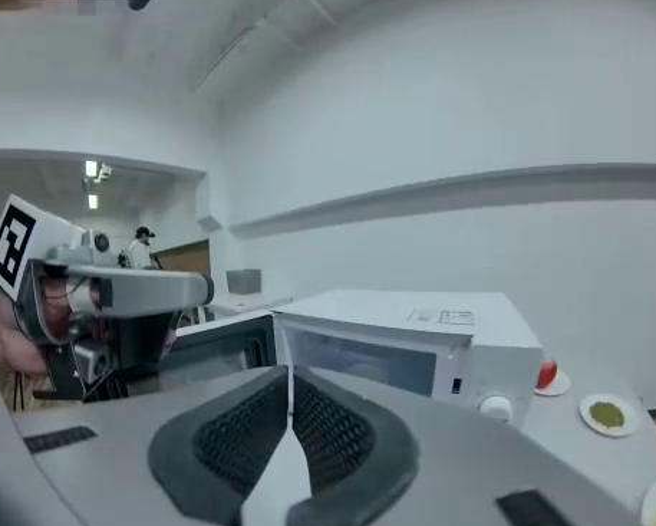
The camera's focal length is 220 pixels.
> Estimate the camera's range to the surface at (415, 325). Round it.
I'd estimate 29 cm.
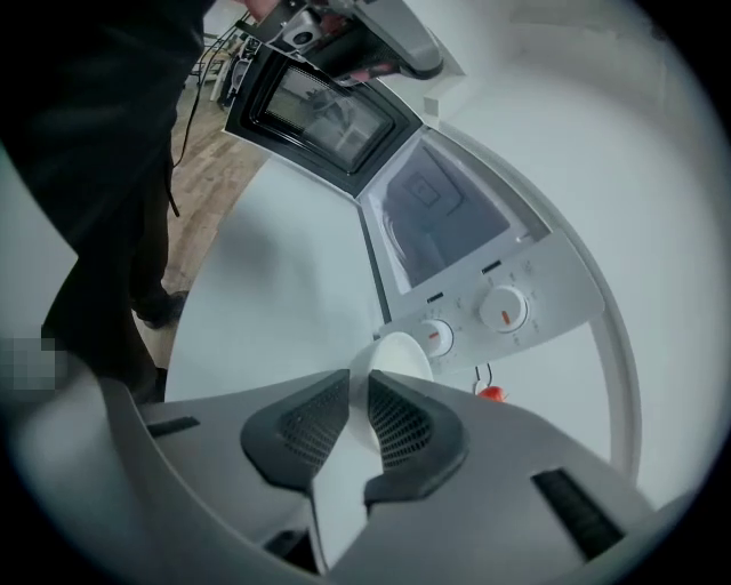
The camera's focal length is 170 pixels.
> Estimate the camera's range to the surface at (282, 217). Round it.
I'd estimate 24 cm.
